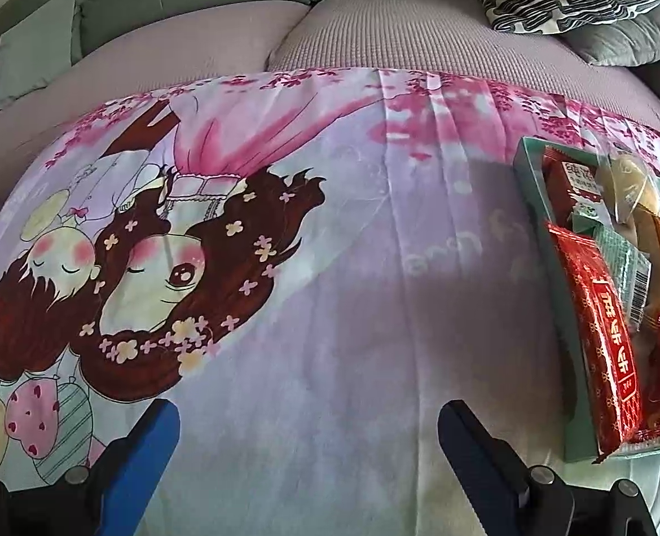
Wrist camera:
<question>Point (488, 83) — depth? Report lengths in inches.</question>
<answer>approximately 13.0 inches</answer>
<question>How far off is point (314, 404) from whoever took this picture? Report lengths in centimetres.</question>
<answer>approximately 15.9 centimetres</answer>
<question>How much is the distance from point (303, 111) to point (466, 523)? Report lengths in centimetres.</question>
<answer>approximately 33.2 centimetres</answer>
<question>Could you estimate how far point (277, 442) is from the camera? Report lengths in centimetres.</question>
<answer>approximately 14.9 centimetres</answer>
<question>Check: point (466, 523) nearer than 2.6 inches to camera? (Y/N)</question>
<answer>N</answer>
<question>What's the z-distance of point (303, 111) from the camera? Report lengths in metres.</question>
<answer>approximately 0.301 metres</answer>
